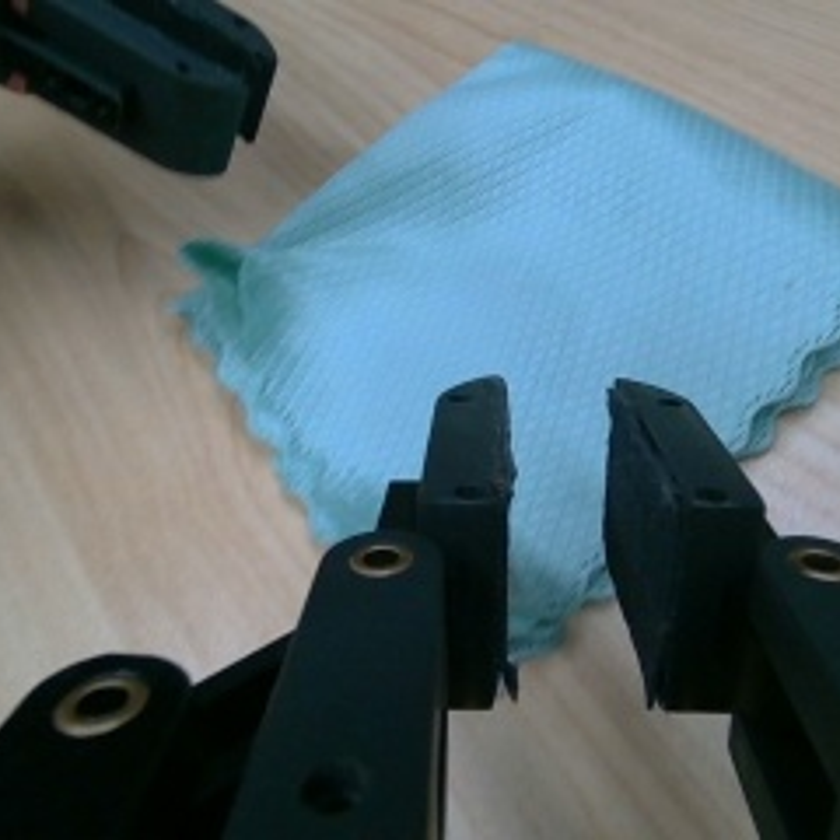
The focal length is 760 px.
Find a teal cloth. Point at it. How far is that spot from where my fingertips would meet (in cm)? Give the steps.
Where the fingertips would meet: at (555, 478), depth: about 11.2 cm
Teal cloth: at (565, 239), depth: about 17.7 cm
Forward = object depth - fingertip depth = 17.7 - 11.2 = 6.5 cm
Right of the fingertips: about 0.8 cm
Down from the fingertips: about -5.1 cm
Distance = sqrt(forward^2 + right^2 + down^2) = sqrt(6.5^2 + 0.8^2 + (-5.1)^2) = 8.3 cm
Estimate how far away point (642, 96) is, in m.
0.18
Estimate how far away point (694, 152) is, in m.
0.17
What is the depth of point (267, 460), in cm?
16.1
